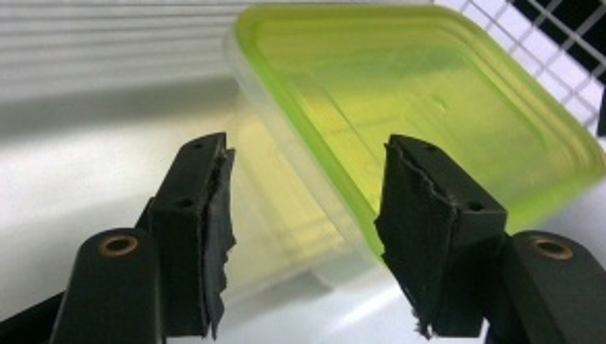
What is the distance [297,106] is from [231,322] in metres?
0.079

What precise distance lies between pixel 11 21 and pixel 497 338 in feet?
0.660

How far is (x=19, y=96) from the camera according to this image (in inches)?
6.12

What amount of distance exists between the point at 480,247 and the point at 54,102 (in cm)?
15.3

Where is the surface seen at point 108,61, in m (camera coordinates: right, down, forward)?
(-0.083, -0.047, 0.184)

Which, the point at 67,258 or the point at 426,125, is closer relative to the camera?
the point at 67,258

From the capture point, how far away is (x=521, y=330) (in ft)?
0.227

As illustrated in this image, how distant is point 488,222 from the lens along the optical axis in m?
0.075

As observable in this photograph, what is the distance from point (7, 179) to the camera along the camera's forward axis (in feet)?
0.447

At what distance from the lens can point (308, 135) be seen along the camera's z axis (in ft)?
0.437

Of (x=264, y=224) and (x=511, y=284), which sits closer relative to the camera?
(x=511, y=284)

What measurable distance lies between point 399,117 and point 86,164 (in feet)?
0.414

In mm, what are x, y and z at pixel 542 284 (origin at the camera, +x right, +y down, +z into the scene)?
(32, 15, 64)

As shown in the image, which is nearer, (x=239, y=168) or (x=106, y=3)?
(x=239, y=168)

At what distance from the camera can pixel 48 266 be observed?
0.127 m

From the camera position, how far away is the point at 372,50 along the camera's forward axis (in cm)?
20.7

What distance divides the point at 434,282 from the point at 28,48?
0.569 feet

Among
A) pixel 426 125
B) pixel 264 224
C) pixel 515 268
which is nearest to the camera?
pixel 515 268

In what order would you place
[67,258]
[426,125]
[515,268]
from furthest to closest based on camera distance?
[426,125]
[67,258]
[515,268]

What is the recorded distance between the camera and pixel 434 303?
0.082m

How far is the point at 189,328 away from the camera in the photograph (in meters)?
0.079

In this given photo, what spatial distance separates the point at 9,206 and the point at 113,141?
0.139 feet

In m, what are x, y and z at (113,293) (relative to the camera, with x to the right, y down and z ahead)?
(-0.026, 0.016, 0.059)
